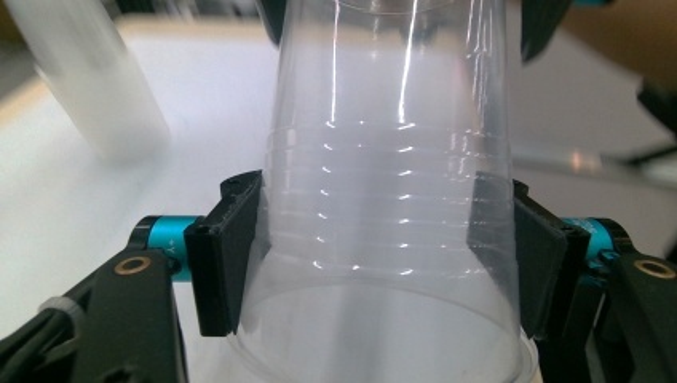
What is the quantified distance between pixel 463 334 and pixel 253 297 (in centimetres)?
5.2

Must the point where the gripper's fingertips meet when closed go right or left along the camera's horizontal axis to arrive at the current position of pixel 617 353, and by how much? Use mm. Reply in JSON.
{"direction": "right", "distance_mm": 43}

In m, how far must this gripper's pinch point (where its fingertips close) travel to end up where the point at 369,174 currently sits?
0.031

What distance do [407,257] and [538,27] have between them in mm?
62

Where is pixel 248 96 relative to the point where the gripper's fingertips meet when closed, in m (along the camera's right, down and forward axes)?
(-0.119, -0.122, 0.304)

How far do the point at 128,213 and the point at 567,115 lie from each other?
1.616 metres

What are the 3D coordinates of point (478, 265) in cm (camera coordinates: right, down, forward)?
(3.3, 1.7, 8.1)

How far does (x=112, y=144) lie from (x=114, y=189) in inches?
1.61

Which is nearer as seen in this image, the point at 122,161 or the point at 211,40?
the point at 122,161

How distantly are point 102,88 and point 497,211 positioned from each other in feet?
1.032

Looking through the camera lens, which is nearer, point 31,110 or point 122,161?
point 122,161

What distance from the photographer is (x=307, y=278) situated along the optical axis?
85 millimetres

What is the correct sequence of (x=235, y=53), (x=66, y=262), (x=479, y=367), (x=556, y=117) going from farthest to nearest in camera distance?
(x=556, y=117) → (x=235, y=53) → (x=66, y=262) → (x=479, y=367)

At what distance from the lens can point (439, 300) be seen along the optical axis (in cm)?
8.0

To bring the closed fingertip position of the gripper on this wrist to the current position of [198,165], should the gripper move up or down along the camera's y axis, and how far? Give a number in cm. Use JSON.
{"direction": "up", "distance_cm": 3.3}

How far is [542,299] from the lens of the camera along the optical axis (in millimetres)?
76

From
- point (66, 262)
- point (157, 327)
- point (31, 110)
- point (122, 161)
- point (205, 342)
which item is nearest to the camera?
point (157, 327)

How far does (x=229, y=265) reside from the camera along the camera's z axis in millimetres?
79

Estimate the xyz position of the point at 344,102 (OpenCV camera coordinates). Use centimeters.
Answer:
(0.1, -2.3, 9.0)

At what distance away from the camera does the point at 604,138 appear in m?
1.309

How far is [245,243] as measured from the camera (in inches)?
3.43

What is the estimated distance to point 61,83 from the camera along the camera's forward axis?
10.61 inches

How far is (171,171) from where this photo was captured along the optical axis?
0.326m

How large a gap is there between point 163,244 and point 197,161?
0.280 metres

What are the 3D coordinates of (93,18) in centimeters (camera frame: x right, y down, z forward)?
(-18.3, -13.0, 25.7)

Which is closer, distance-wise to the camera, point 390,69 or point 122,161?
point 390,69

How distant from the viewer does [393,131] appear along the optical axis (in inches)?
3.43
